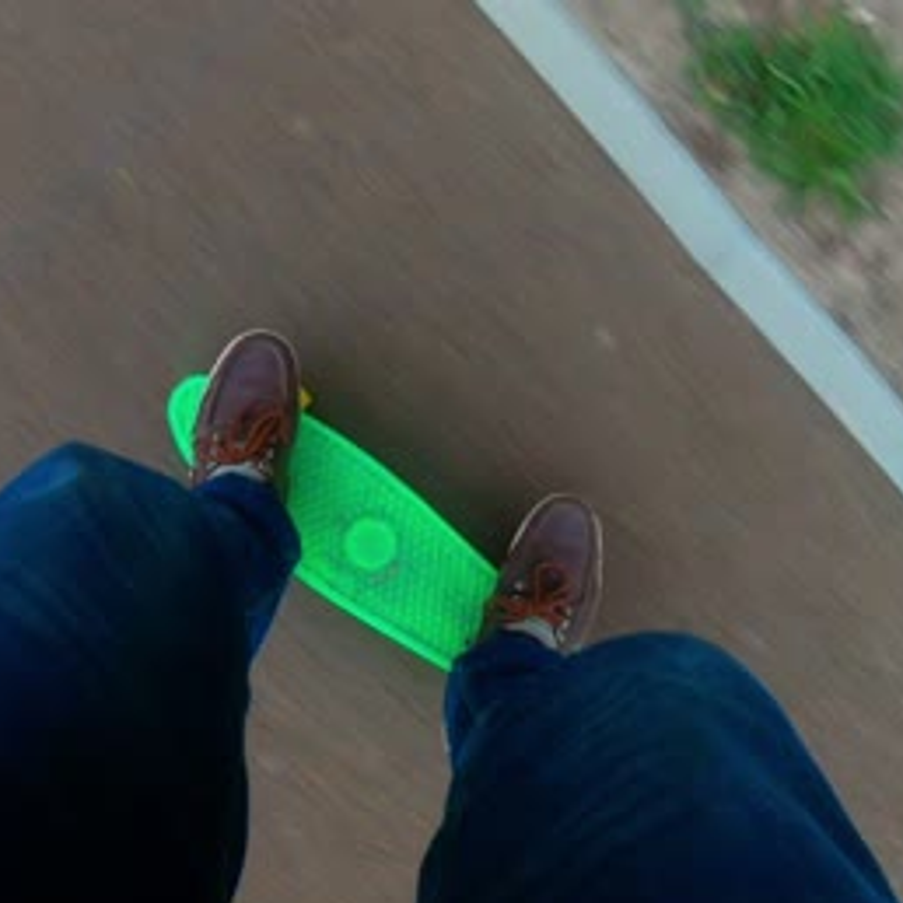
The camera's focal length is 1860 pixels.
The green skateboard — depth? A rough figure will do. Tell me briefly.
Approximately 2.6 metres.
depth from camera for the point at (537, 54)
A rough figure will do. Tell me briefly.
Somewhere near 2.5 metres.
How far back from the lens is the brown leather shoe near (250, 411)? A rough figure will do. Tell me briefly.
2.5 metres, roughly.
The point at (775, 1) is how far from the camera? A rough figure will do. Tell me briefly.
Looks like 2.5 metres.
